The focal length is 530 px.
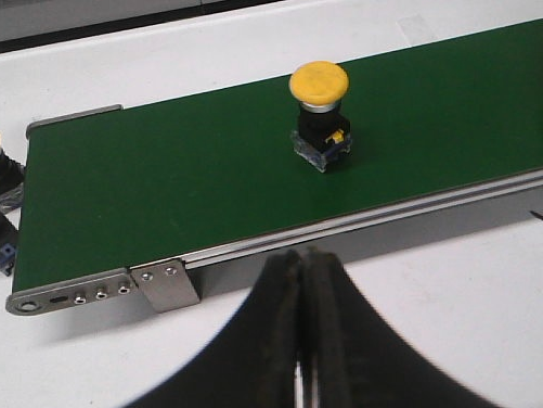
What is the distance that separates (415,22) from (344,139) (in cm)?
28.8

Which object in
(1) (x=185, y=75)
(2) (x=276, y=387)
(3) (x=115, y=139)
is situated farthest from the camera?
(1) (x=185, y=75)

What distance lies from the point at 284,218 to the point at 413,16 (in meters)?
0.340

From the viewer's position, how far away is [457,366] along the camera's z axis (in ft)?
1.210

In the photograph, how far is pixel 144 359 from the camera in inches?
15.64

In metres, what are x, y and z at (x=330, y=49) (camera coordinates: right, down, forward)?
(0.063, -0.167, 0.562)

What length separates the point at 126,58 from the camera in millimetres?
586

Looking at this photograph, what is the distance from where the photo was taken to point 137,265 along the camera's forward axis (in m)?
0.360

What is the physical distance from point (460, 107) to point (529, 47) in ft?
0.311

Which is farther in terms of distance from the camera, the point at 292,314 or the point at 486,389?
the point at 486,389

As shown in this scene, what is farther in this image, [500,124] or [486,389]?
[500,124]

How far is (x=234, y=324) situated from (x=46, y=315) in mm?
381

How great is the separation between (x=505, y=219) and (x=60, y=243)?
33.7 cm

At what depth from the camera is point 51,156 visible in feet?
1.385

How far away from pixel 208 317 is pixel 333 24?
1.162ft

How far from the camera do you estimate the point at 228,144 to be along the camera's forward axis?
40.9 centimetres

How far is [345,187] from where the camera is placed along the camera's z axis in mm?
374

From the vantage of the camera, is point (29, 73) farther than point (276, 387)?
Yes

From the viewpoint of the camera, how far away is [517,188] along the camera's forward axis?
1.236 ft

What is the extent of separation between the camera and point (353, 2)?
60.2cm

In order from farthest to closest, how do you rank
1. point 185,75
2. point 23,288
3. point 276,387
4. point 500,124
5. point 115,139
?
point 185,75, point 115,139, point 500,124, point 23,288, point 276,387

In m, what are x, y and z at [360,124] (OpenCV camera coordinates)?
(0.069, -0.062, 0.405)

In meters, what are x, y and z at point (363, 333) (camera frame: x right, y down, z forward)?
(0.014, 0.020, 0.084)
